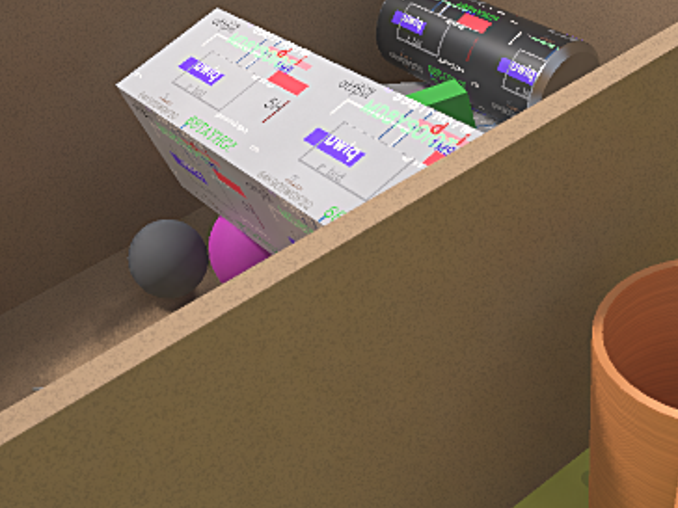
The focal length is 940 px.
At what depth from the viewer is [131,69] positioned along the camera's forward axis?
520 millimetres

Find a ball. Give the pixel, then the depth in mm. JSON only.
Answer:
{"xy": [168, 259], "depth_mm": 492}

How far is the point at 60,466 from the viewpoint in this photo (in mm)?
230

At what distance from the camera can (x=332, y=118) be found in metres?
0.38

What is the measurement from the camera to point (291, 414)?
27.3 centimetres

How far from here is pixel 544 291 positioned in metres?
0.33

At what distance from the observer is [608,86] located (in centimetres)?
29.7

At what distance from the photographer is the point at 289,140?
0.38 metres

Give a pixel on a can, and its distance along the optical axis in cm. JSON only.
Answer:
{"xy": [477, 47], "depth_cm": 50.6}

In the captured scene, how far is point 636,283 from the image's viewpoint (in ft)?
1.01
